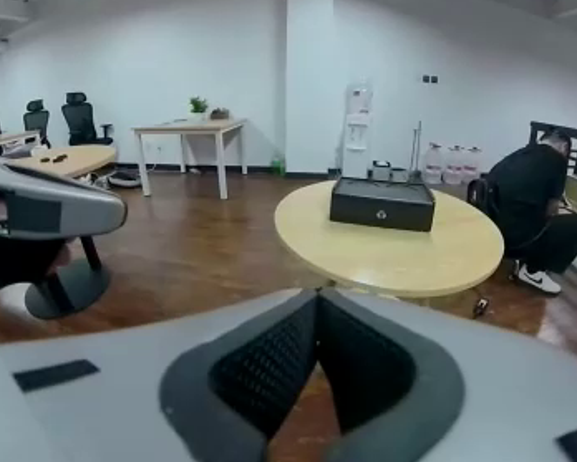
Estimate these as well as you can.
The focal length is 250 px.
**the flat black rectangular box located at (383, 206) further than 0.7 m from cam**
no

**Estimate the distance between the camera and the round pale wooden table located at (347, 249). A rough figure will do. Reply in plain English.**
The round pale wooden table located at (347, 249) lies at roughly 0.5 m from the camera.

**What's the distance to pixel (315, 131) from the camera position? A rough figure will do. Reply in plain English.**
Pixel (315, 131) has a depth from the camera of 2.8 m.

**Is the dark wooden floor located at (199, 249) nearer to the camera than pixel (206, 115), or the other way round? Reply in plain English.**
Between pixel (206, 115) and the dark wooden floor located at (199, 249), the one closer to the camera is the dark wooden floor located at (199, 249).

**Depth of pixel (221, 37) from the viewer? A rough figure will do. Reply in plain English.**
Pixel (221, 37) is at a depth of 2.4 m.

**In terms of distance to the camera, which is greater: pixel (173, 252) or pixel (246, 86)? Reply in plain English.**
Depth comparison of pixel (173, 252) and pixel (246, 86): the farther is pixel (246, 86).

**Range to pixel (194, 293)? A rough figure will do. Reply in plain English.**
Measured from the camera, pixel (194, 293) is 1.4 m away.

**Give the depth of pixel (98, 118) relative to the camera. A rough figure will do. Reply in plain English.**
The distance from the camera to pixel (98, 118) is 3.1 m.

